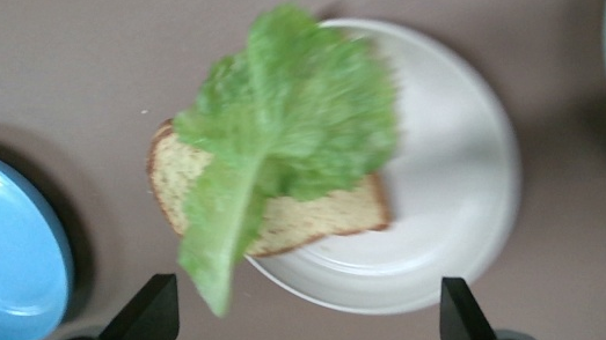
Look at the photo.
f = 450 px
Compared with the jaws, is the lettuce leaf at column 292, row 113 on the left or the right? Reply in plain English.
Relative to the end effector, the lettuce leaf falls on the left.
The lettuce leaf: still ahead of the fingertips after they advance 1.6 cm in the direction they face?
Yes
To aim at the lettuce leaf, must I shift up or down in what my camera sees? Reply in plain English.
In the camera picture, the vertical way to aim at the lettuce leaf is up.
